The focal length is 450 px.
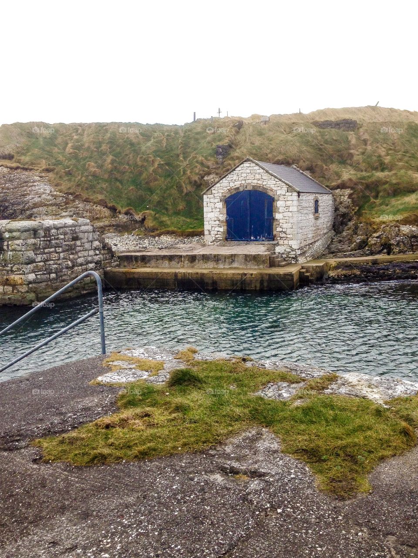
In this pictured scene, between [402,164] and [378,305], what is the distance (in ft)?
70.5

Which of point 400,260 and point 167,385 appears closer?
point 167,385

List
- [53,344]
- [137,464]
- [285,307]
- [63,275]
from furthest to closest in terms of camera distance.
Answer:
[63,275] > [285,307] > [53,344] > [137,464]

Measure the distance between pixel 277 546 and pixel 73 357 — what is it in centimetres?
1076

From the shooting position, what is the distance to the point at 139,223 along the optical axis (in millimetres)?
35125

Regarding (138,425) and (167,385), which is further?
(167,385)

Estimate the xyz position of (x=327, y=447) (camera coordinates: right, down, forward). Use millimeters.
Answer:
(1408, 1992, 5395)

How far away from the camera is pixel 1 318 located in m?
19.4

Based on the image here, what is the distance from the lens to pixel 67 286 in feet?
28.9

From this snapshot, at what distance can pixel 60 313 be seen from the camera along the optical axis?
65.5 feet

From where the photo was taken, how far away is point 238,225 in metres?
27.5

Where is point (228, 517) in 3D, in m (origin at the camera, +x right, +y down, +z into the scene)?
(0.19, 2.27, 4.34)

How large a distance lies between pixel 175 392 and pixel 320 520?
346 cm

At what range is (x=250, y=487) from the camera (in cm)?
479

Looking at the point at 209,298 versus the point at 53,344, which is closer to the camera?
the point at 53,344

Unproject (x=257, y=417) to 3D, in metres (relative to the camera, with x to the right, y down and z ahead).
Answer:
(0.68, 1.93, 6.34)

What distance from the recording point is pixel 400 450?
211 inches

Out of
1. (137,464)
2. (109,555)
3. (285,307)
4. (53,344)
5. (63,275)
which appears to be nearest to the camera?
(109,555)

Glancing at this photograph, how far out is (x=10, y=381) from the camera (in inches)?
331

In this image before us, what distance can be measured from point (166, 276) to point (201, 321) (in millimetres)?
7058

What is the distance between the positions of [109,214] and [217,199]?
1134 centimetres

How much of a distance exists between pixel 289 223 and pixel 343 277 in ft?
13.9

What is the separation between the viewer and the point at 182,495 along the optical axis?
469cm
